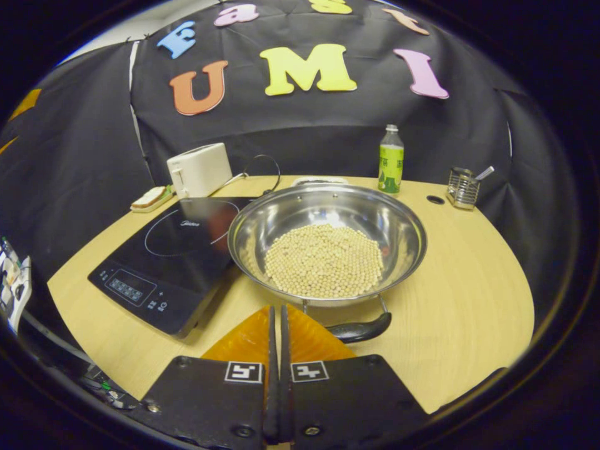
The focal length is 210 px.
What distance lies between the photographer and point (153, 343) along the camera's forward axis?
161 millimetres

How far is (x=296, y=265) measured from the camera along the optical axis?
0.919 feet

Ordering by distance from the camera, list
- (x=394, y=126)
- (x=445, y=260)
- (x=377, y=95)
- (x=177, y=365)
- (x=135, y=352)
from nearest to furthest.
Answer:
(x=177, y=365), (x=135, y=352), (x=445, y=260), (x=394, y=126), (x=377, y=95)

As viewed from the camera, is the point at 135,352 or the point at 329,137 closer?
the point at 135,352

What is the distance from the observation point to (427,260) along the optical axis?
28.3 centimetres

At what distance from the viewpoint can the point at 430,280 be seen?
0.808ft

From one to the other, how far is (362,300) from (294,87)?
820 mm

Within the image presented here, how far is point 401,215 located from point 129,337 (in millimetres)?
454

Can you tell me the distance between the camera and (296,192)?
1.179 ft

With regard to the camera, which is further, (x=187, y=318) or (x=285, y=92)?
(x=285, y=92)

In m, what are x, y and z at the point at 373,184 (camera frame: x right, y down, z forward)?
(0.230, -0.143, 0.584)

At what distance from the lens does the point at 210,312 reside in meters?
0.22

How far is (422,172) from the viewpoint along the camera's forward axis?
0.68 meters

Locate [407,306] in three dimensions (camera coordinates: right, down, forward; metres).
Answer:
(0.143, 0.117, 0.215)

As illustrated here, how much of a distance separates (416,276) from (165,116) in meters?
1.08

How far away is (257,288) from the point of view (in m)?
0.26

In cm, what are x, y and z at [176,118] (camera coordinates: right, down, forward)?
(-53.2, -55.6, 65.7)

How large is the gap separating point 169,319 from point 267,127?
0.78 metres

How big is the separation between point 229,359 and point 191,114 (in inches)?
37.75

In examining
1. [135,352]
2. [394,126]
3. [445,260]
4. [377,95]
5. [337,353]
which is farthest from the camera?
[377,95]

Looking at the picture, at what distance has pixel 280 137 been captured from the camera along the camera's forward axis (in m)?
0.72

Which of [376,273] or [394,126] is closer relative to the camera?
[376,273]

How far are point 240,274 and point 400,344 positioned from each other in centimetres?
24.6
